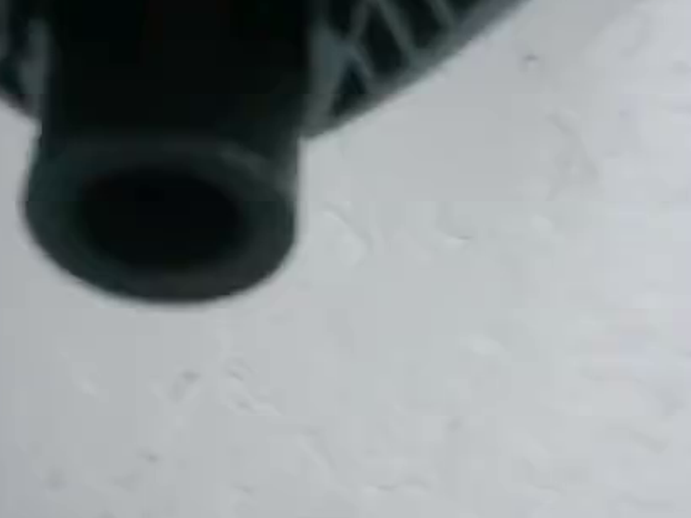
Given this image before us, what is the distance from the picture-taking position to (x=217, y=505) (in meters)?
0.281

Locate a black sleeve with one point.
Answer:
[163,213]

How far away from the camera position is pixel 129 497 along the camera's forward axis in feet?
0.933

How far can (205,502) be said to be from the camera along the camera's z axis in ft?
0.923

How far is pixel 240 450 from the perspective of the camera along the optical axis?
0.281 metres
